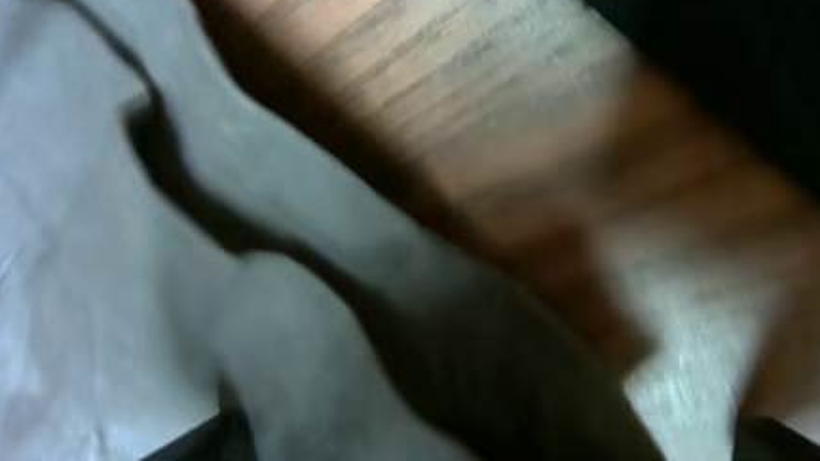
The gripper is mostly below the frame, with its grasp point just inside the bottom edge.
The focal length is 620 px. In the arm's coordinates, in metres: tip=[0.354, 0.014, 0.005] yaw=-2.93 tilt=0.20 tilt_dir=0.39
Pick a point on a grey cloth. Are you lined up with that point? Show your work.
Grey cloth: pixel (76, 308)
Where the gripper would land: (501, 408)
Error right in the image: about -0.081 m
Error up in the image: about 0.008 m
Image right, in the arm's axes = (cos(yaw), sin(yaw)) = (cos(-2.93), sin(-2.93)) = (-0.978, -0.210)
Image up, in the arm's axes = (-sin(yaw), cos(yaw)) = (0.210, -0.978)
Move = error right * image right + error up * image up = -0.081 * (-0.978, -0.210) + 0.008 * (0.210, -0.978) = (0.081, 0.009) m
Goal = tip + move = (0.354, 0.014) + (0.081, 0.009) = (0.435, 0.023) m
Length of the move = sqrt(0.081^2 + 0.009^2) = 0.081 m
Lined up (within 0.02 m)? 0.081 >= 0.02, so no
